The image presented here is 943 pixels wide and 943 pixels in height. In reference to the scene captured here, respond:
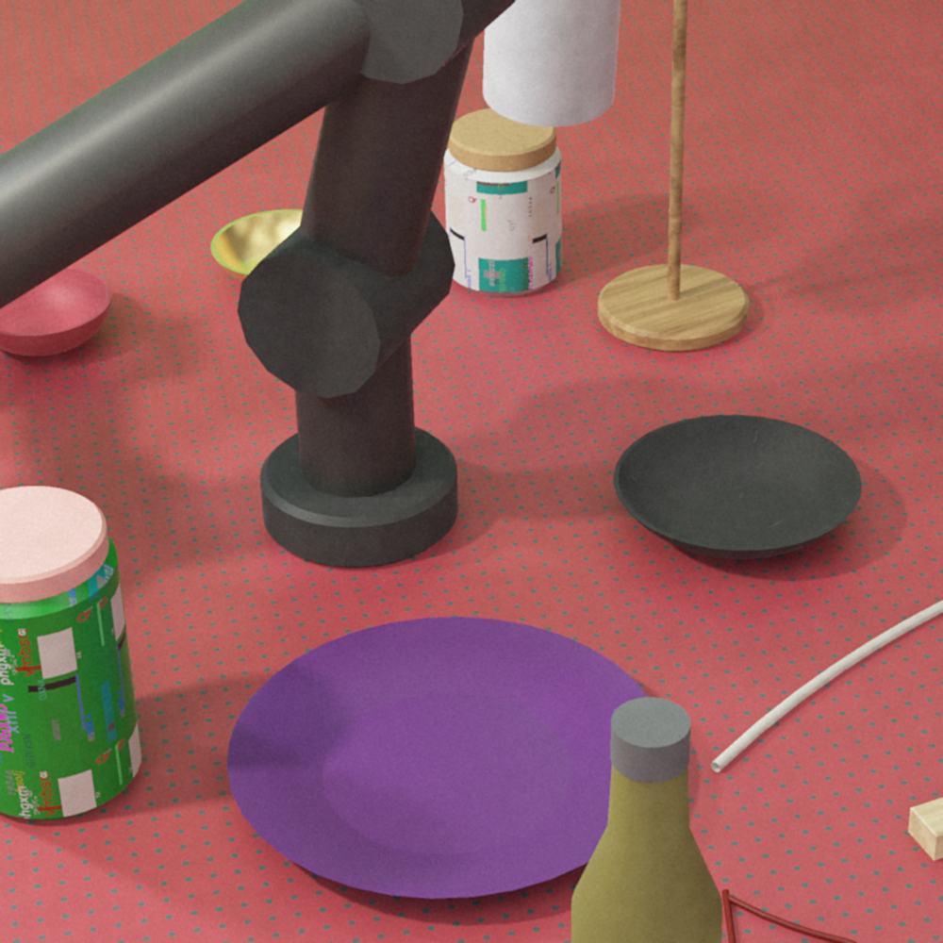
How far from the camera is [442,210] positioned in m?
1.795

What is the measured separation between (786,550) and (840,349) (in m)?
0.266

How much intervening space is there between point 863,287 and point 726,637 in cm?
41.1

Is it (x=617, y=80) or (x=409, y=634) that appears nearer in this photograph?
(x=409, y=634)

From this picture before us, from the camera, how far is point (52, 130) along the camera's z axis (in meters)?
1.261

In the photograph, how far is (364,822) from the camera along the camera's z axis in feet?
4.044

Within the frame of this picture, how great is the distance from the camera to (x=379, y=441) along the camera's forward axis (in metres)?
1.405

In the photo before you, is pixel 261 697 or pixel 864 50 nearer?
pixel 261 697

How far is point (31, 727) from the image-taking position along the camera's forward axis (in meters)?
1.206

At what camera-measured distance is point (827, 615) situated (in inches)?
54.12

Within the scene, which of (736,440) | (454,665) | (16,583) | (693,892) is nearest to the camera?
(693,892)

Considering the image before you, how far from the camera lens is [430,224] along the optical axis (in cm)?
138.7

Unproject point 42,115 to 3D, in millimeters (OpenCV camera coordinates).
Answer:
(-336, -279, 1947)

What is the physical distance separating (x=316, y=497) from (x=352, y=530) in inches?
1.32

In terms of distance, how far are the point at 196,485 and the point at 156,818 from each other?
0.304m

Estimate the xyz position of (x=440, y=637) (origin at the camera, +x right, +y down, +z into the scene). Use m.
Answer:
(-0.017, 0.090, 1.340)

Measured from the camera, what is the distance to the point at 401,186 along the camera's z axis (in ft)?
4.281
